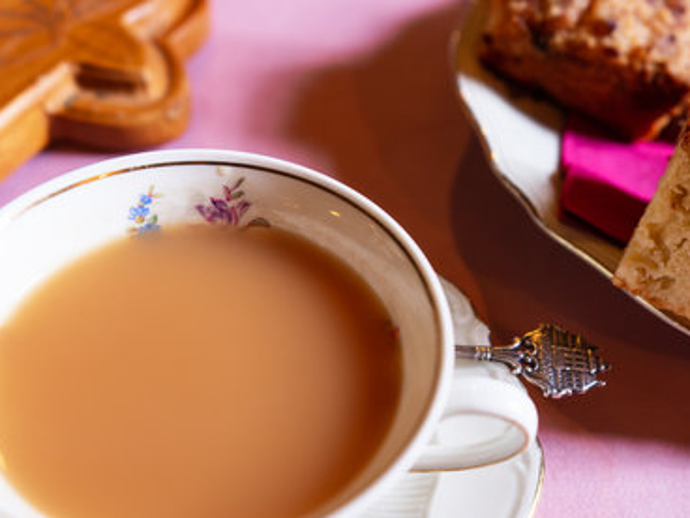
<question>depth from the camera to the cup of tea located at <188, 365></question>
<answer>222 mm</answer>
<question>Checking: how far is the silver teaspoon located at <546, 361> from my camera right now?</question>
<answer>242 mm</answer>
